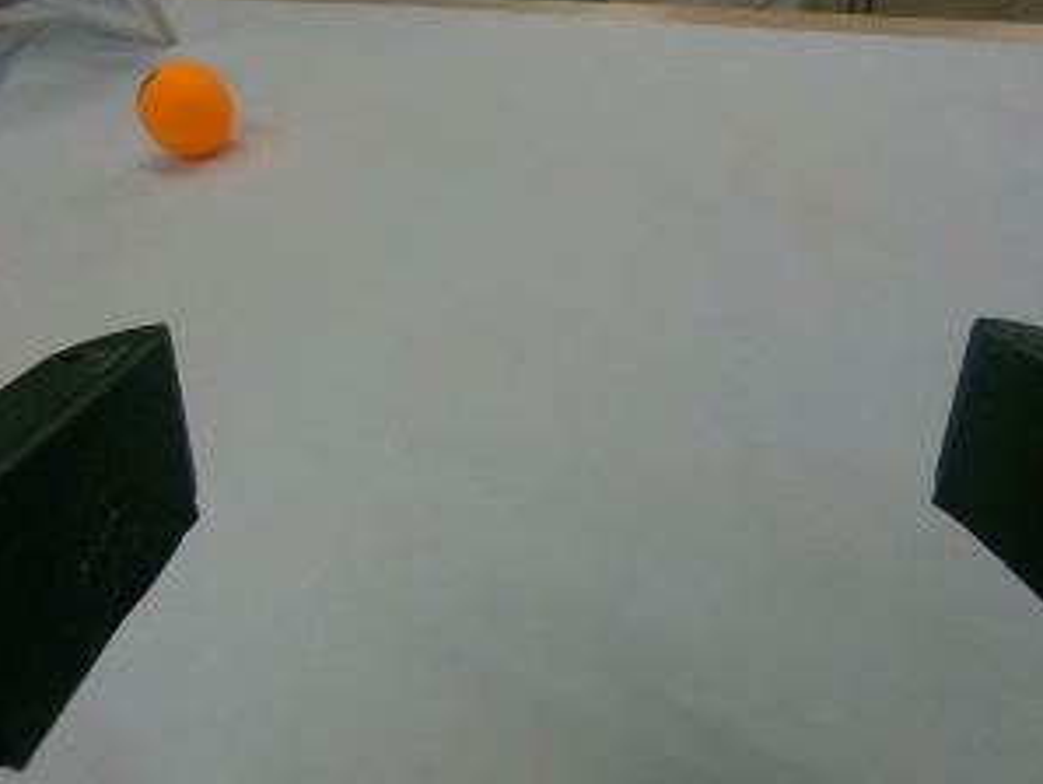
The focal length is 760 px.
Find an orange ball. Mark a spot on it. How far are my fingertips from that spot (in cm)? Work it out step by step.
Where the fingertips would meet: at (569, 408), depth ≈ 11.2 cm
Orange ball: at (183, 103), depth ≈ 32.5 cm
Forward = object depth - fingertip depth = 32.5 - 11.2 = 21.3 cm
Right of the fingertips ≈ -14.9 cm
Down from the fingertips ≈ -11.8 cm
Distance = √(forward² + right² + down²) = √(21.3² + (-14.9)² + (-11.8)²) = 28.5 cm
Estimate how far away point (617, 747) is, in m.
0.130
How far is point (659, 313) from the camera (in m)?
0.223
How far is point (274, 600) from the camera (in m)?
0.161
